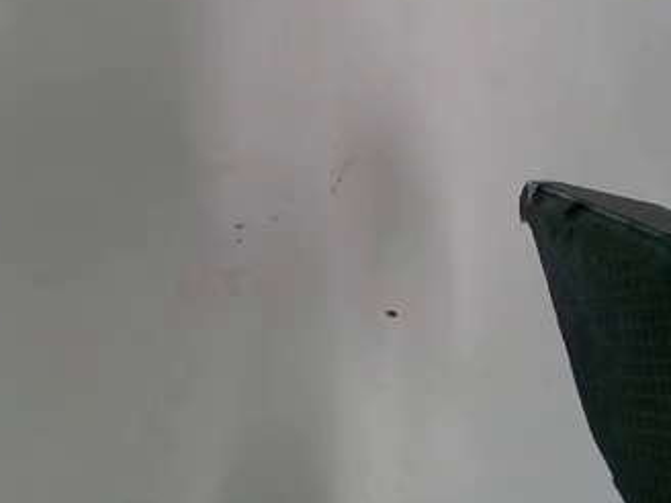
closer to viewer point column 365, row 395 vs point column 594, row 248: Point column 594, row 248.
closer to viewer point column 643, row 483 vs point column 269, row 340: Point column 643, row 483.
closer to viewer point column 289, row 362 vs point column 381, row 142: Point column 289, row 362.
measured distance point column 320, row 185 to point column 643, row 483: 8cm.
